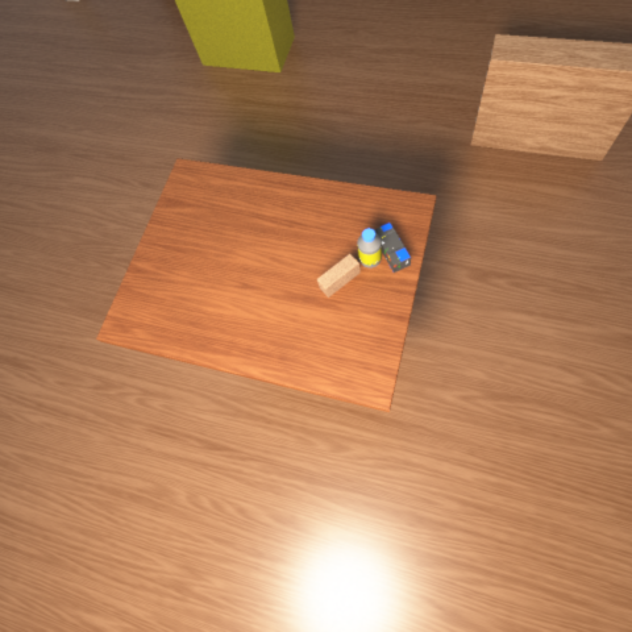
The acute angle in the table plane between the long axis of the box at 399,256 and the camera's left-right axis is 67°.
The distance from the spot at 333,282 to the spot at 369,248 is 11.9 centimetres.
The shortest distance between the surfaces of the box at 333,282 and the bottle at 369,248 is 1.8 centimetres.
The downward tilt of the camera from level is 67°.
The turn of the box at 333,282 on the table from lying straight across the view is 38°.
